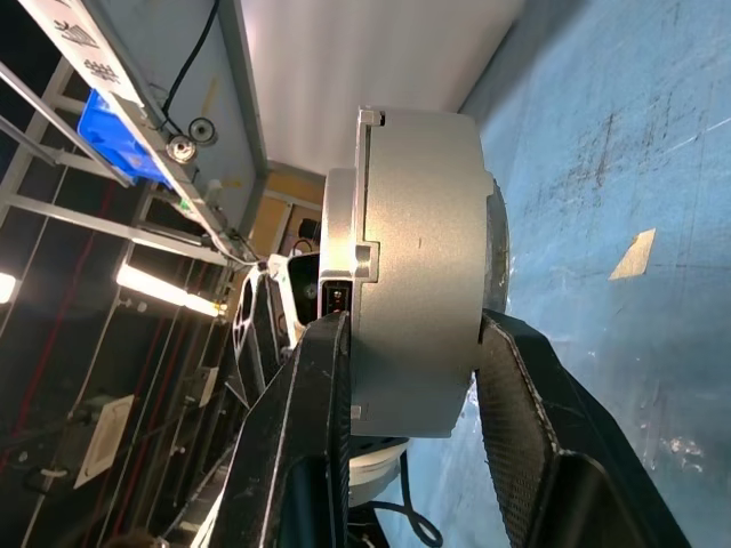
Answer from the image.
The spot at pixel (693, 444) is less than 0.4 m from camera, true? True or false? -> true
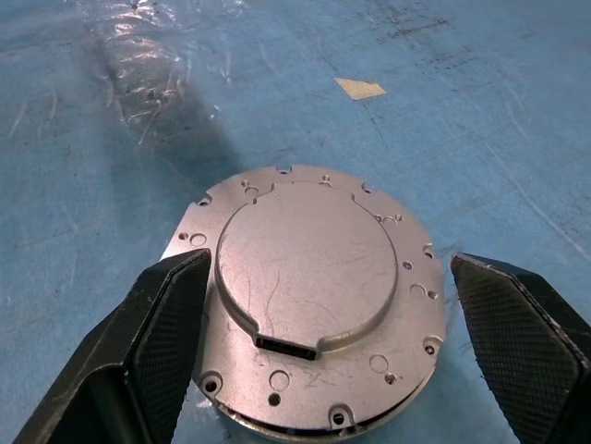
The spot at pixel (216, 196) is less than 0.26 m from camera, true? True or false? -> true
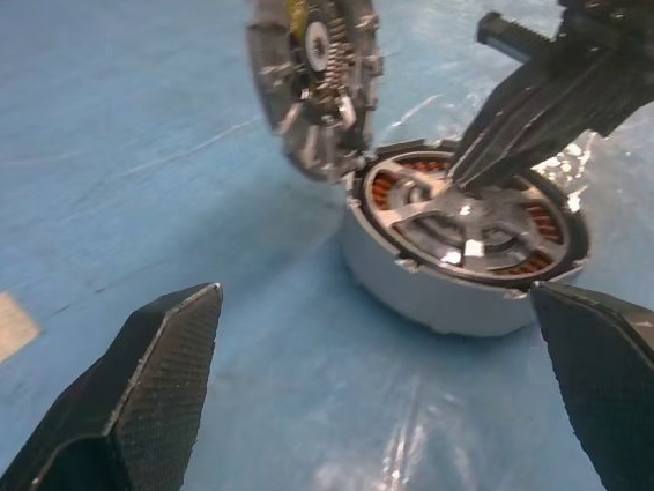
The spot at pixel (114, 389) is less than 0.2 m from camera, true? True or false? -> true
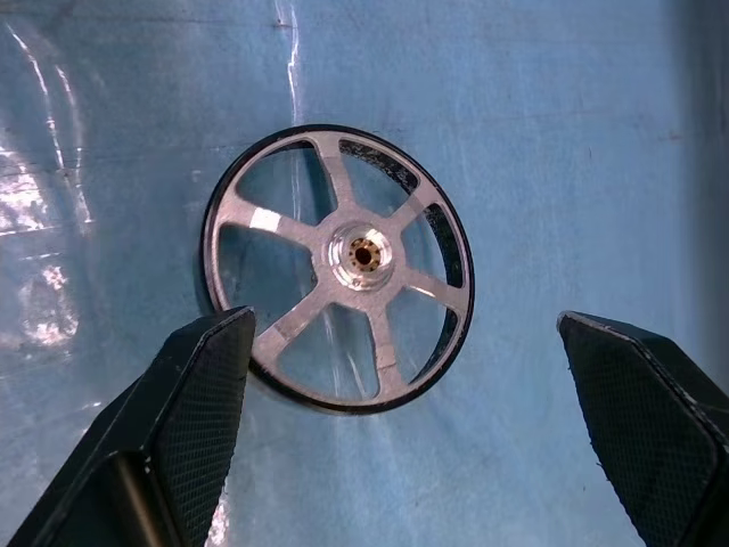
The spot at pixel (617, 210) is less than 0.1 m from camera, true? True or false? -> false
